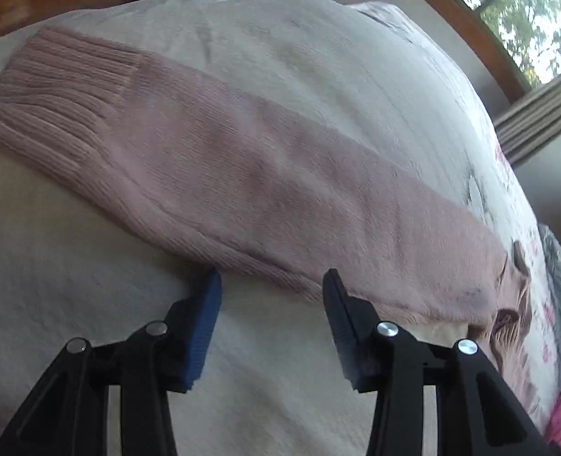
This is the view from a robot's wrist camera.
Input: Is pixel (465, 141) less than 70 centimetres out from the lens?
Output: yes
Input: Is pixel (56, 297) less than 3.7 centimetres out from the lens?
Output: no
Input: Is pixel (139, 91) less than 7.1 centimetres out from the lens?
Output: no
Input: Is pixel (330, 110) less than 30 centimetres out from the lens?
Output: yes
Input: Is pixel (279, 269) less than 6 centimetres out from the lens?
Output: no
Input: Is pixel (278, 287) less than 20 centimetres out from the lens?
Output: yes
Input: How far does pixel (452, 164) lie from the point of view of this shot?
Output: 30.7 centimetres
